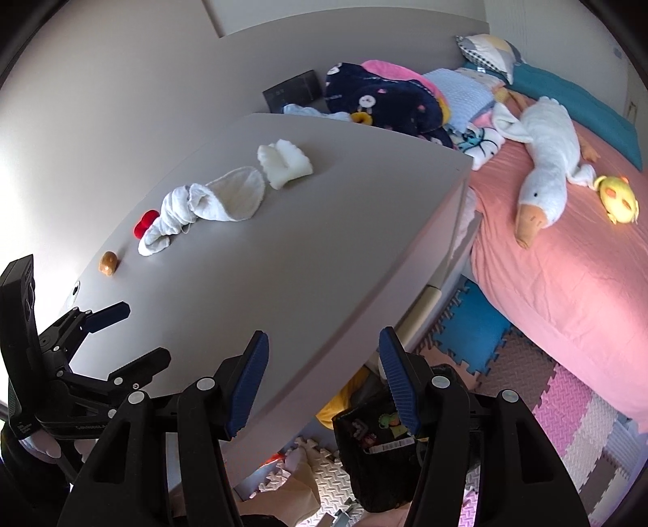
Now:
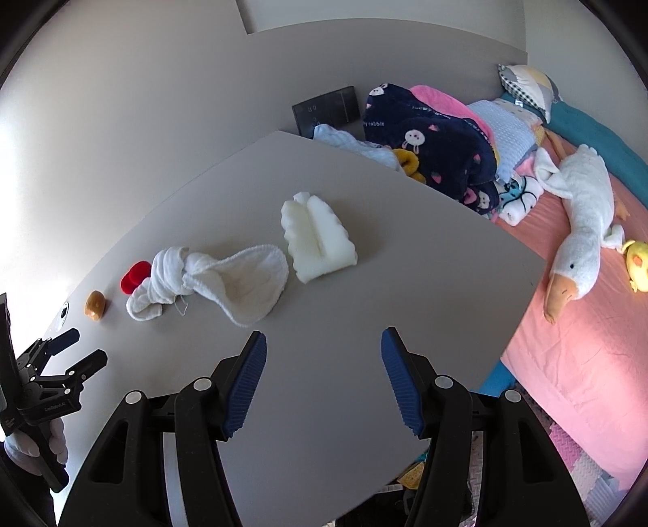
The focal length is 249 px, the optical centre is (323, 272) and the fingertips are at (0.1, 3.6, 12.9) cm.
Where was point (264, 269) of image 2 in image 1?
[248, 186]
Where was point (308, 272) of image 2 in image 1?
[277, 180]
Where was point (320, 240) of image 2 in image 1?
[284, 160]
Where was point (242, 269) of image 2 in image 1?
[232, 187]
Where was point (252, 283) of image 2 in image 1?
[240, 199]
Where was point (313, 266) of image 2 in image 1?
[281, 175]
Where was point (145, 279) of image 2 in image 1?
[155, 220]
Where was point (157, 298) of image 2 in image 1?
[166, 228]
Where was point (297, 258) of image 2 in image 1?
[269, 172]
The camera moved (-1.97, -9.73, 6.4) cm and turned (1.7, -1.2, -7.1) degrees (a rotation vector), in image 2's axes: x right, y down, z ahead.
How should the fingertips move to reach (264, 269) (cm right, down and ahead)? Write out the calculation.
In image 1: (248, 186)
Lens distortion: too large to triangulate
Depth: about 19.5 cm
Right of the camera = (x - centre x) * depth / focal length = (264 - 323) * 19.5 / 249 = -4.6 cm
Down from the camera = (y - centre y) * depth / focal length = (269 - 272) * 19.5 / 249 = -0.2 cm
Offset = (right, down, depth) - fingertips = (-4.6, -0.2, 19.5) - (0.1, 3.6, 12.9) = (-4.7, -3.8, 6.6) cm
Between the fingers? no
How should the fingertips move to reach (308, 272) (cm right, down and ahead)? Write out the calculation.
In image 1: (277, 180)
Lens distortion: too large to triangulate
Depth: about 19.5 cm
Right of the camera = (x - centre x) * depth / focal length = (308 - 323) * 19.5 / 249 = -1.2 cm
Down from the camera = (y - centre y) * depth / focal length = (272 - 272) * 19.5 / 249 = 0.0 cm
Offset = (right, down, depth) - fingertips = (-1.2, 0.0, 19.5) - (0.1, 3.6, 12.9) = (-1.3, -3.6, 6.6) cm
Between the fingers? no
